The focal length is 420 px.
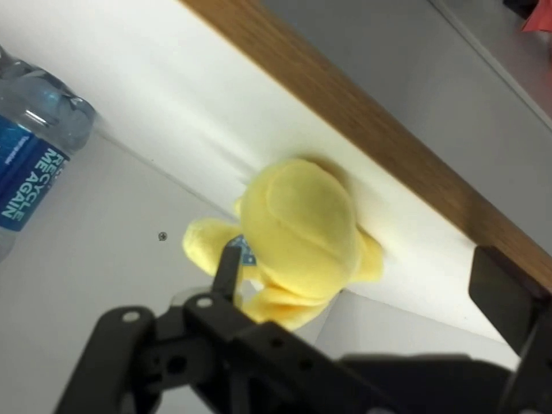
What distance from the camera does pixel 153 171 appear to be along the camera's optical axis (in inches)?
15.86

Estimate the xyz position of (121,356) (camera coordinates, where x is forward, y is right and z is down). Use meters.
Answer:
(0.093, -0.034, 0.033)

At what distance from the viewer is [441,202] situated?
0.525ft

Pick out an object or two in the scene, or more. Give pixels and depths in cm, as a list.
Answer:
- plush (298,230): 16.9 cm

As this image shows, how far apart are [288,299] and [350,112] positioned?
88 mm

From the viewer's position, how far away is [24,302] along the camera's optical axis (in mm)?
371

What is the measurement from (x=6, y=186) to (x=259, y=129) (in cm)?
18.7

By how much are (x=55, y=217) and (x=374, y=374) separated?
359mm

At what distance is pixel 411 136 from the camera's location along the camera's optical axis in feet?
0.501

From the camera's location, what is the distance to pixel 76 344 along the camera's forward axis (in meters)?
0.391

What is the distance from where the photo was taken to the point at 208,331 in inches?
4.09

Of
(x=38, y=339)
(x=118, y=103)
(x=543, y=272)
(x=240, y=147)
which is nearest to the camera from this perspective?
(x=543, y=272)

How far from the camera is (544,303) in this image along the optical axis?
122 mm

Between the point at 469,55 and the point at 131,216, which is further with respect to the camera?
the point at 469,55

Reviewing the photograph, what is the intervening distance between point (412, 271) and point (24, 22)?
0.253 m

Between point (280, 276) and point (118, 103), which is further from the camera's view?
point (118, 103)

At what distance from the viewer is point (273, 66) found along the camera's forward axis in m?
0.133

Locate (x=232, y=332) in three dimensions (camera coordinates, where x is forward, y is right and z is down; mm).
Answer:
(99, -10, 29)
